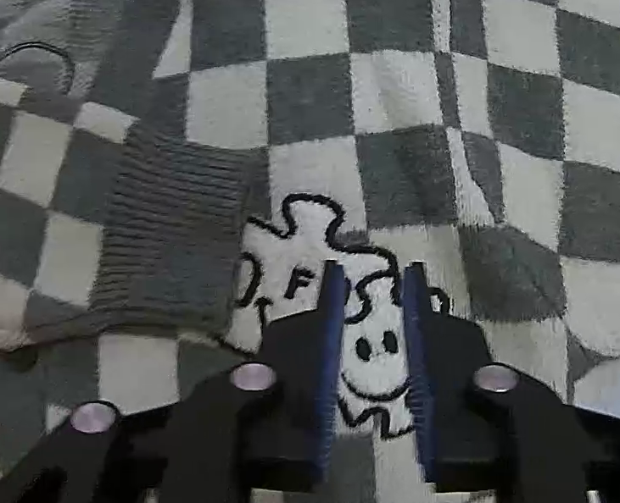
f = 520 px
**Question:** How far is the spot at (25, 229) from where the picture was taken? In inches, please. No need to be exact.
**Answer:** 11 in.

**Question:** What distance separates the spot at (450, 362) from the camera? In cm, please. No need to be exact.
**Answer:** 9 cm.

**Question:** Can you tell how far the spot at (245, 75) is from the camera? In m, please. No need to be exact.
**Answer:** 0.27 m.

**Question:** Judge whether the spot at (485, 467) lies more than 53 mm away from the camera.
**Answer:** Yes.

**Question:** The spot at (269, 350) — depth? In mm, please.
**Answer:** 96 mm.

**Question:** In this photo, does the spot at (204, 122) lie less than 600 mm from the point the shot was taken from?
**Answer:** Yes.

